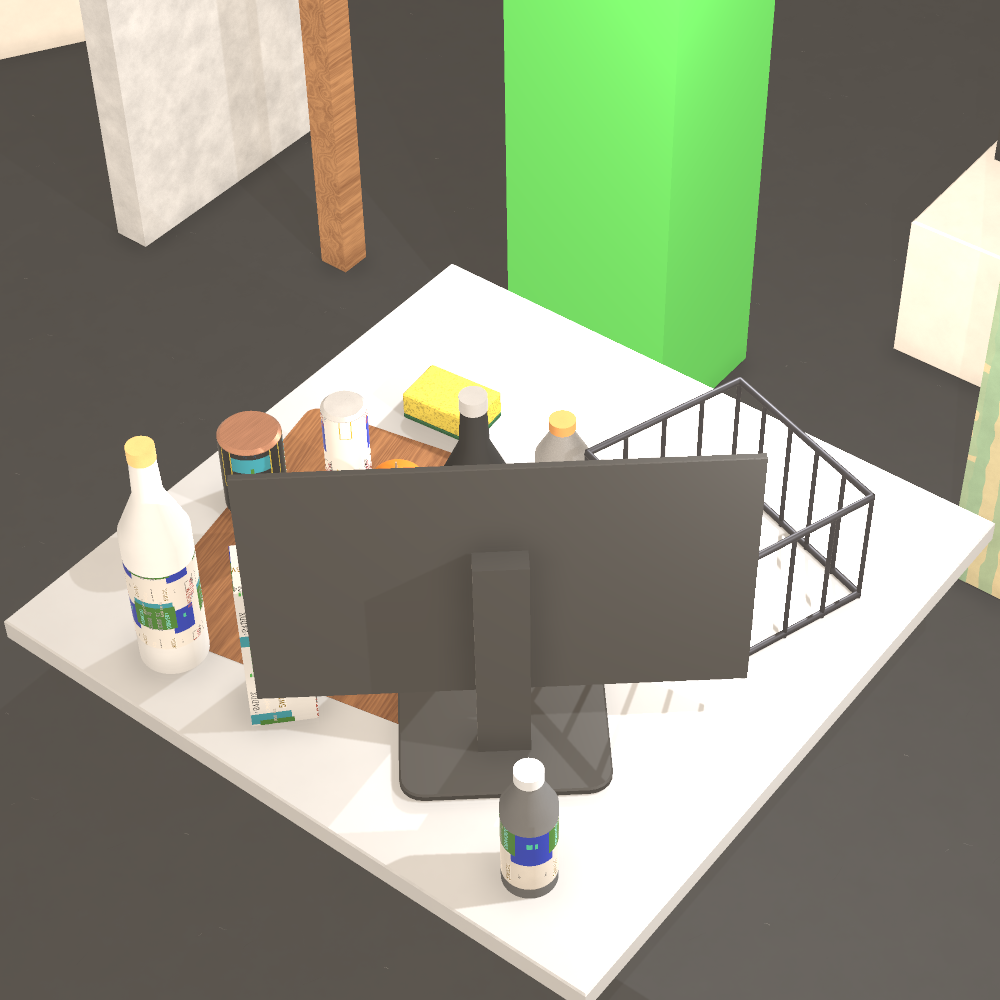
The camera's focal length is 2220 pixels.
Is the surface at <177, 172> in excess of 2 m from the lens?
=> yes
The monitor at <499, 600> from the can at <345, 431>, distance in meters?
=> 0.43
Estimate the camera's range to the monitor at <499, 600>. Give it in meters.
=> 2.14
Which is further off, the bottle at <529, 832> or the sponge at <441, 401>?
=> sponge
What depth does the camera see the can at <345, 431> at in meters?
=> 2.49
